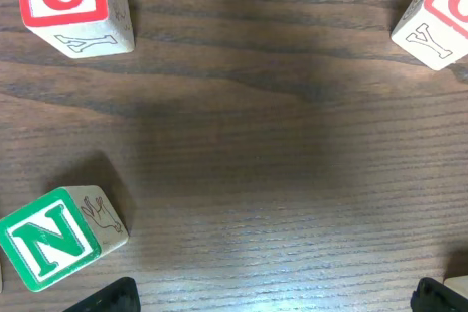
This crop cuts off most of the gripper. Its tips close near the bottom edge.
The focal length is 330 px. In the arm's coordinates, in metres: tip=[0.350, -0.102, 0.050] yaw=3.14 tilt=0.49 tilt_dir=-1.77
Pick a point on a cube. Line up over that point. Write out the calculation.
Cube: at (84, 26)
Where the gripper would land: (257, 256)
Error right in the picture ≈ -0.068 m
Error up in the picture ≈ 0.092 m
Picture right, in the arm's axes = (cos(yaw), sin(yaw)) = (cos(3.14), sin(3.14)) = (-1.000, 0.002)
Picture up, in the arm's axes = (-sin(yaw), cos(yaw)) = (-0.002, -1.000)
Move = error right * picture right + error up * picture up = -0.068 * (-1.000, 0.002) + 0.092 * (-0.002, -1.000) = (0.068, -0.092) m
Goal = tip + move = (0.350, -0.102) + (0.068, -0.092) = (0.418, -0.194) m
Length of the move = sqrt(0.068^2 + (-0.092)^2) = 0.114 m
Lined up to begin with (within 0.02 m)? 0.114 >= 0.02, so no
